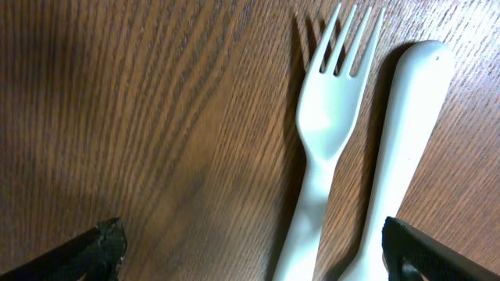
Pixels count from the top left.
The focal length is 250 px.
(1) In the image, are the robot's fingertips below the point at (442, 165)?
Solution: Yep.
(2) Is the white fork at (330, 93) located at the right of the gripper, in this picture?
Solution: Yep
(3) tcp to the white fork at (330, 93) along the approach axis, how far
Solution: Still 0.026 m.
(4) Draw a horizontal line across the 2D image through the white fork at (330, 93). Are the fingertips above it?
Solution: Nope.
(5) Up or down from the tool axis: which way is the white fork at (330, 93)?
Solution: Move up.
